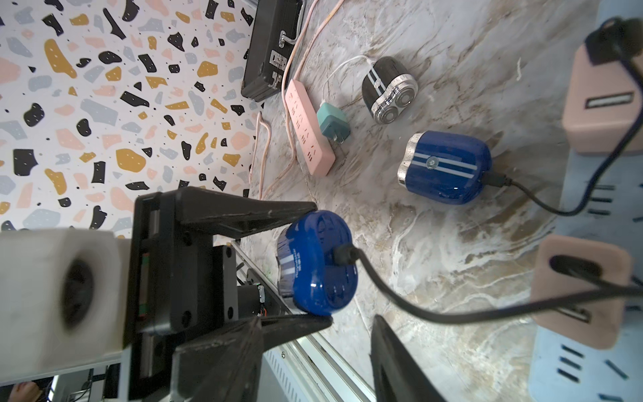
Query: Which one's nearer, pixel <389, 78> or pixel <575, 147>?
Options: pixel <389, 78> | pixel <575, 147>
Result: pixel <575, 147>
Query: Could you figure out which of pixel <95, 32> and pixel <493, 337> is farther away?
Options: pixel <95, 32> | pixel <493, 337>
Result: pixel <95, 32>
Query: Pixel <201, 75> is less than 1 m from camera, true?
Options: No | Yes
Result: Yes
